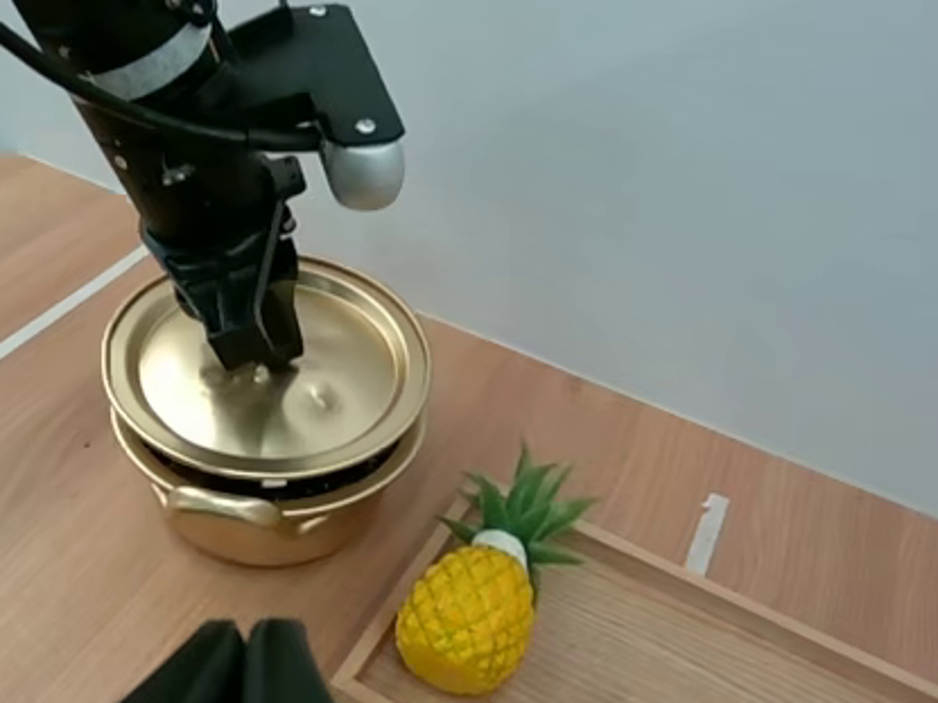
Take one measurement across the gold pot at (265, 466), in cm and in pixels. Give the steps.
Actual size: about 15.3 cm
Edge pixels: (119, 435), (426, 396)
Size in the image = sqrt((426 - 119)^2 + (435 - 396)^2) = 309 px
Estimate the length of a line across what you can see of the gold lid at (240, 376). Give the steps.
Actual size: about 16.5 cm
Edge pixels: (109, 393), (428, 352)
Size in the image = sqrt((428 - 109)^2 + (393 - 352)^2) = 322 px
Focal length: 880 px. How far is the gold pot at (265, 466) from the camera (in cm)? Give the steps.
Depth = focal length * actual size / size in the image = 880 * 15.3 / 309 = 43.6 cm
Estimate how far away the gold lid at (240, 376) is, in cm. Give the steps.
Depth = focal length * actual size / size in the image = 880 * 16.5 / 322 = 45.1 cm
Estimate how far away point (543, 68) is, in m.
0.502
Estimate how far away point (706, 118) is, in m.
0.473
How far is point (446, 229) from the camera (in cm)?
59.8
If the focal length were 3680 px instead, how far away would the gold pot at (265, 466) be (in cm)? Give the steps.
Depth = focal length * actual size / size in the image = 3680 * 15.3 / 309 = 182.2 cm
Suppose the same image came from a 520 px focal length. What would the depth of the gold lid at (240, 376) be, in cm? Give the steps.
Depth = focal length * actual size / size in the image = 520 * 16.5 / 322 = 26.6 cm
